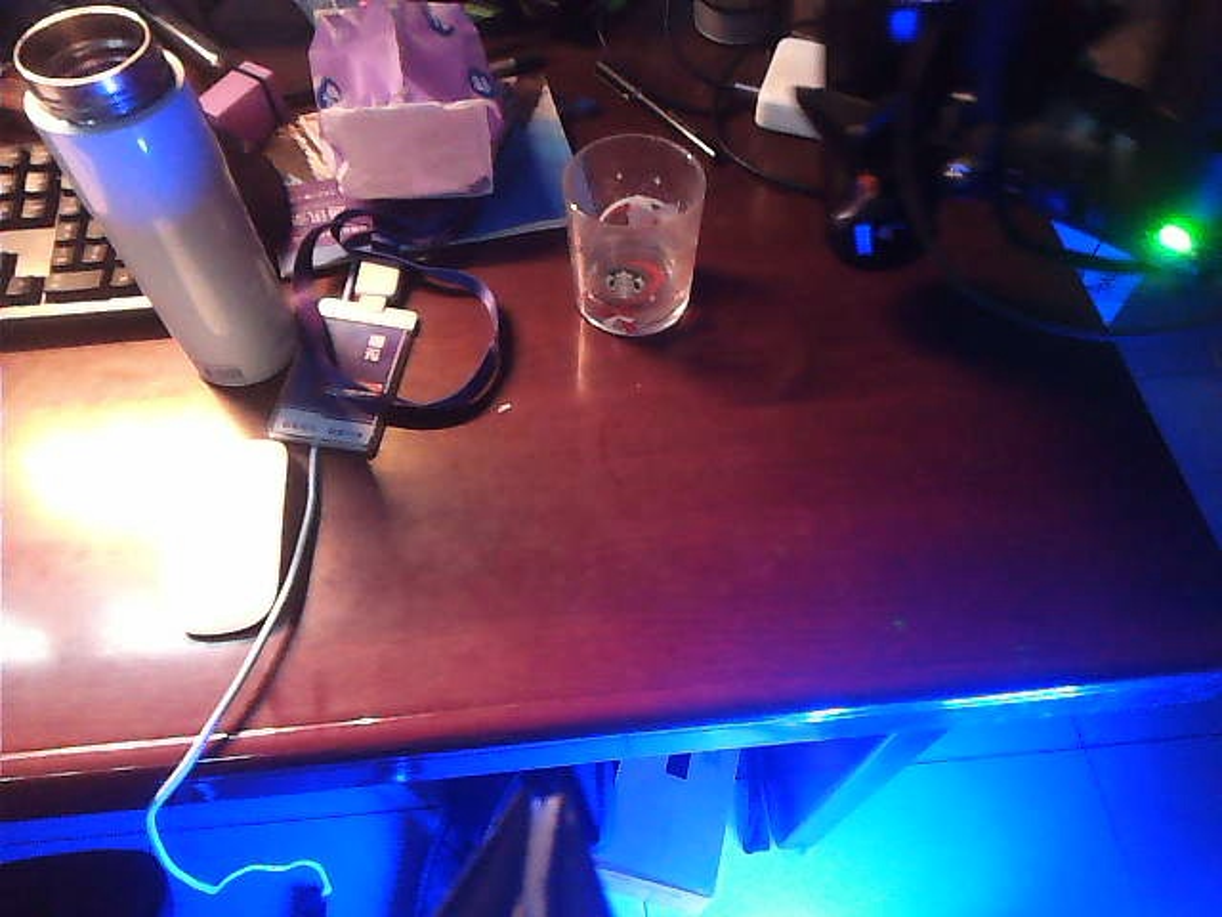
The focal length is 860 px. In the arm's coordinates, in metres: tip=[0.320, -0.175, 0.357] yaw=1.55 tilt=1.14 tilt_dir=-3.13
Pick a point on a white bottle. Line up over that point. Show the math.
White bottle: pixel (111, 106)
Going straight down, the gripper lands: below the image
Offset right in the image: about -0.215 m
Offset up in the image: about 0.302 m
Image right, in the arm's axes = (cos(yaw), sin(yaw)) = (cos(1.55), sin(1.55)) = (0.021, 1.000)
Image up, in the arm's axes = (-sin(yaw), cos(yaw)) = (-1.000, 0.021)
Move = offset right * image right + offset up * image up = -0.215 * (0.021, 1.000) + 0.302 * (-1.000, 0.021) = (-0.307, -0.209) m
New position = tip + move = (0.320, -0.175) + (-0.307, -0.209) = (0.013, -0.384) m
Length of the move = sqrt((-0.307)^2 + (-0.209)^2) = 0.371 m
Already lined up (within 0.02 m)? 0.371 >= 0.02, so no
